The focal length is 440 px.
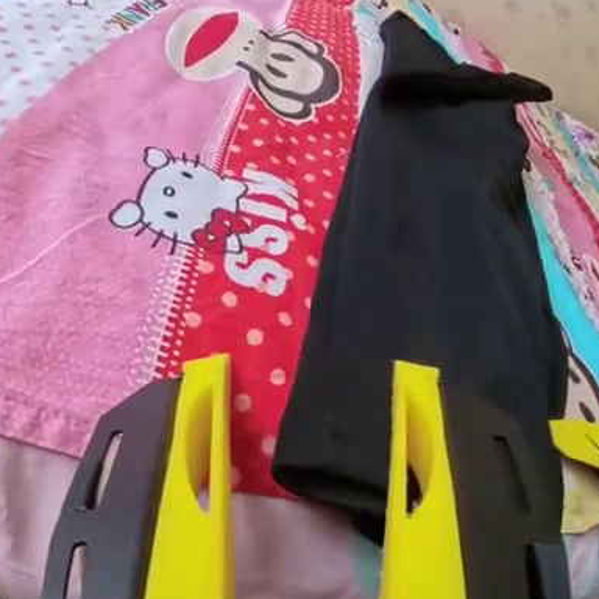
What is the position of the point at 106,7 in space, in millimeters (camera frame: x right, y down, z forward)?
(-157, -246, 307)

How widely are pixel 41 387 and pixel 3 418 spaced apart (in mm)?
17

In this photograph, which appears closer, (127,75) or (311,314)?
(311,314)

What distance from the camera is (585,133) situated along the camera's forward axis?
4.323ft

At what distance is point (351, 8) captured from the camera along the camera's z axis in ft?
2.272

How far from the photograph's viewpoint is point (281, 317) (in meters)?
0.199

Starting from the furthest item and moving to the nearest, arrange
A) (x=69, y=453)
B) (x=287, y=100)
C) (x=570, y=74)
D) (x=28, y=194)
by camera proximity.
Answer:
(x=570, y=74) > (x=287, y=100) > (x=28, y=194) > (x=69, y=453)

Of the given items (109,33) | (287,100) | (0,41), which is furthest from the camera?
(287,100)

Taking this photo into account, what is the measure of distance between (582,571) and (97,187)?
14.99 inches

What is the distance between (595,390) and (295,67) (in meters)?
0.399

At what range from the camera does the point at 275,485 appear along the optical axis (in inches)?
6.13

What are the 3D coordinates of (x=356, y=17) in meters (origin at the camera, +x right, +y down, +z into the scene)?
(0.087, -0.461, 0.648)

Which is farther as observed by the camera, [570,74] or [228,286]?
[570,74]

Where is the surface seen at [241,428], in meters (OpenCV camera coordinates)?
(-0.022, 0.048, 0.161)

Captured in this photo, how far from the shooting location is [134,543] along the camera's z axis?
0.221 ft

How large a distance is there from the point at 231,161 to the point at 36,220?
0.418ft

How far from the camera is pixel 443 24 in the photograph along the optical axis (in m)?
1.162

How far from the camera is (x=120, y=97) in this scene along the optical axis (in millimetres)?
250

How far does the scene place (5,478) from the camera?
0.116m

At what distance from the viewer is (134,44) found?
11.59 inches

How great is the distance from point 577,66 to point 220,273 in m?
1.709

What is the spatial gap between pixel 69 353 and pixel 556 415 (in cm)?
29.1

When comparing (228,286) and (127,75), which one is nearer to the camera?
(228,286)
